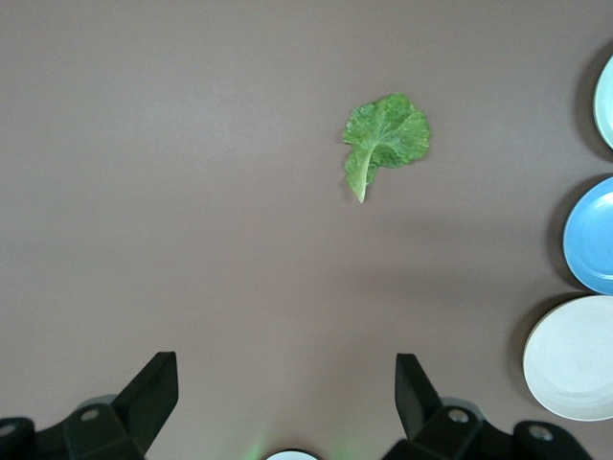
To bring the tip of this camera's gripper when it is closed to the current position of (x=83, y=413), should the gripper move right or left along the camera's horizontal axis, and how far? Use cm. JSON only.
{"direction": "left", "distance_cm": 5.4}

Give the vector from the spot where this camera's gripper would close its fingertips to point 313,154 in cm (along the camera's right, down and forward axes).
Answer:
(1.7, -19.0, 43.5)

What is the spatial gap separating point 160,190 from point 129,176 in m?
0.056

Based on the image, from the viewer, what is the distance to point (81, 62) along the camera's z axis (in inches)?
23.28

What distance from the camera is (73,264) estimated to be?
655 millimetres

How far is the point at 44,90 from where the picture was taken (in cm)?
60.2

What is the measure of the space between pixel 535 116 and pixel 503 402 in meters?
0.492

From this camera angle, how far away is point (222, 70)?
58.3 centimetres

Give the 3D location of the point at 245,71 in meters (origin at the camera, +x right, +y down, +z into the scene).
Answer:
(-0.100, -0.256, 0.581)

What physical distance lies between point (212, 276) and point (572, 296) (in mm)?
613

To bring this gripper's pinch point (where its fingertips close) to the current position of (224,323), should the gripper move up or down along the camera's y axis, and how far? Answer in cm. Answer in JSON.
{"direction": "down", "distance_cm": 9.7}

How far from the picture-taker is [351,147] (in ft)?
1.946

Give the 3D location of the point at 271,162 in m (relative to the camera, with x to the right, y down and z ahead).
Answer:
(-0.062, -0.117, 0.605)

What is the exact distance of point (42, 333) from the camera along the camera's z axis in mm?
682

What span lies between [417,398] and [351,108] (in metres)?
0.529

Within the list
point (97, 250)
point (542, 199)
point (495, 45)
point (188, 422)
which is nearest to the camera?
point (495, 45)

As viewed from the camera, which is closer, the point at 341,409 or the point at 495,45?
the point at 495,45

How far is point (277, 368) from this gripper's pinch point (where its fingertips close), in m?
0.540

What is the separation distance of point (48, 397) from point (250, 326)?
426mm

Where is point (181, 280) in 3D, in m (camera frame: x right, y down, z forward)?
(-0.224, 0.081, 0.650)

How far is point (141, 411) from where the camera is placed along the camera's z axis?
4.72 inches

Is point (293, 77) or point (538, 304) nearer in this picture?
point (293, 77)

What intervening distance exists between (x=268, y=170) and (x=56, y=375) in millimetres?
563

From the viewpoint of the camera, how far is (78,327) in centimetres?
67.6

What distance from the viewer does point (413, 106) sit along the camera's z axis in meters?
0.573

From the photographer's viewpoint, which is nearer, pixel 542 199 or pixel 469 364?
pixel 542 199

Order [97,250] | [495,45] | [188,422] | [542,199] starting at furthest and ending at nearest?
[188,422] → [97,250] → [542,199] → [495,45]
